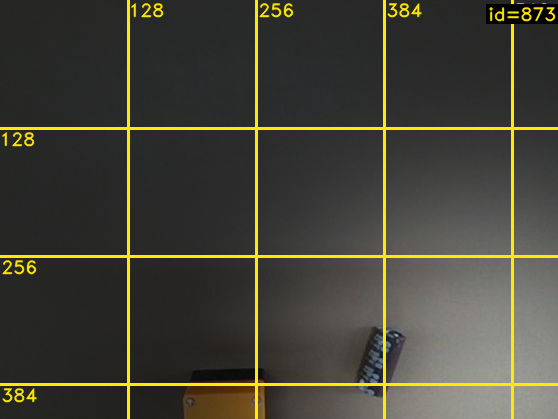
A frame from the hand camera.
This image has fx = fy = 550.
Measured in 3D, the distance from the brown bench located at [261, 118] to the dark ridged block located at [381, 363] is 9.9 inches.
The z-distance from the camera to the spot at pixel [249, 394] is 18.4 inches.
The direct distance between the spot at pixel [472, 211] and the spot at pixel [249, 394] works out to 10.5 inches.
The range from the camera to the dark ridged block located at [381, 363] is 19.8 inches.
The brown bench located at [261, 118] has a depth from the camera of 20.1 inches.
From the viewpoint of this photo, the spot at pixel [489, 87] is 20.2 inches away.
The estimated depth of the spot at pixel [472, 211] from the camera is 20.5 inches.
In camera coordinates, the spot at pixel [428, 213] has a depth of 20.5 inches.
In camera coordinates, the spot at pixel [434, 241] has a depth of 20.6 inches.
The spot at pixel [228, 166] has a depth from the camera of 20.2 inches.
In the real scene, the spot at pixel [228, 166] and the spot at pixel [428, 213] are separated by 7.6 inches, point to point.
